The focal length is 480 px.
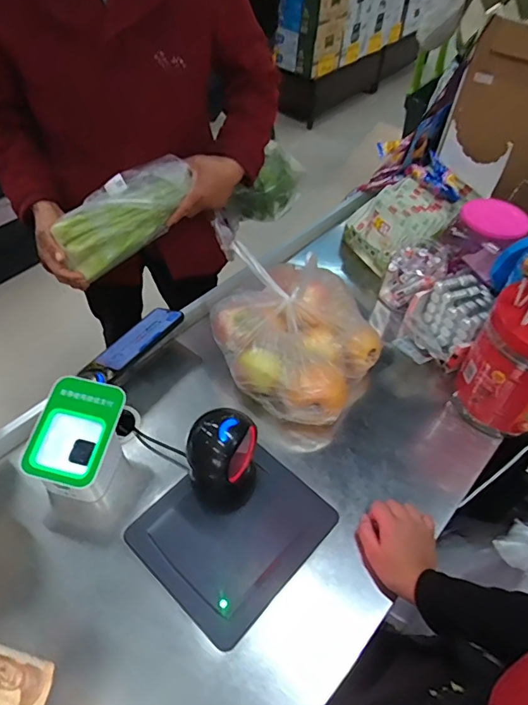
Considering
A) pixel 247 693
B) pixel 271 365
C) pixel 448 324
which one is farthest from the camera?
pixel 448 324

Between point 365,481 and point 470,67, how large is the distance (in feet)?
2.814

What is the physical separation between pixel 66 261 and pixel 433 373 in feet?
2.243

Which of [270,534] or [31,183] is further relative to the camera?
[31,183]

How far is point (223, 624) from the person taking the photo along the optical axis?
0.569 m

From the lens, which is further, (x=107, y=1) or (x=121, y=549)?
(x=107, y=1)

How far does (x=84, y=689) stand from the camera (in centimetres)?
52.0

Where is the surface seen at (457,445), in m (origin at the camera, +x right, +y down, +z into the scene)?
(0.302, 0.145, 0.758)

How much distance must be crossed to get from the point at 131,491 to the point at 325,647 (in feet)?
1.063

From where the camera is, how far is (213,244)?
1.012m

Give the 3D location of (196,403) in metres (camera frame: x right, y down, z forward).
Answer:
(-0.111, 0.082, 0.774)

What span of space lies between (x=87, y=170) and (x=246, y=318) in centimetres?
45.6

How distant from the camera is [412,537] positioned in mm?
606

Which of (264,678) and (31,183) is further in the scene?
(31,183)

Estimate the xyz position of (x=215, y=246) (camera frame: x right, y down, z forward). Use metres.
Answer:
(-0.105, -0.227, 1.015)

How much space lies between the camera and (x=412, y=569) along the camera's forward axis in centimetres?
57.8

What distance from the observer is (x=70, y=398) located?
0.645m

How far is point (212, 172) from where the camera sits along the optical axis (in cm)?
88.6

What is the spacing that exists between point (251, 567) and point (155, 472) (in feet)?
0.635

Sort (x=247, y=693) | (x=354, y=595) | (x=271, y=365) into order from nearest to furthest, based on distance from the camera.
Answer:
1. (x=247, y=693)
2. (x=354, y=595)
3. (x=271, y=365)

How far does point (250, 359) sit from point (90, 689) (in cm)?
45.1

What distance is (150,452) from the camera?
2.329 feet

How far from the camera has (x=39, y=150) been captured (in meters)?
0.878
